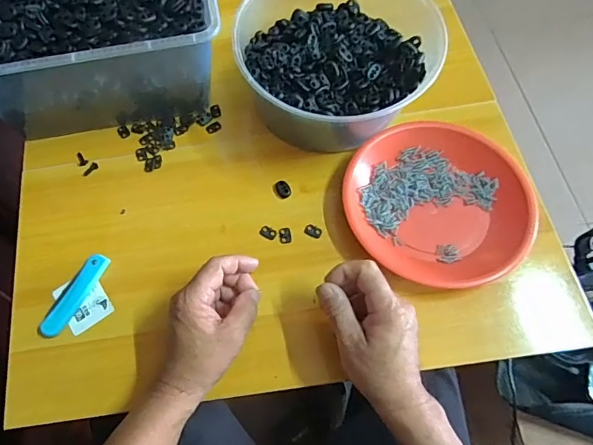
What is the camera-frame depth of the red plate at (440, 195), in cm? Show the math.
Opposite edges: (342, 205), (537, 205)
Real size across the line of sight: about 21.4 cm
Apparent size = 537 - 342 = 195 px
Focal length: about 450 px
Depth = focal length * real size / apparent size = 450 * 21.4 / 195 = 49.4 cm
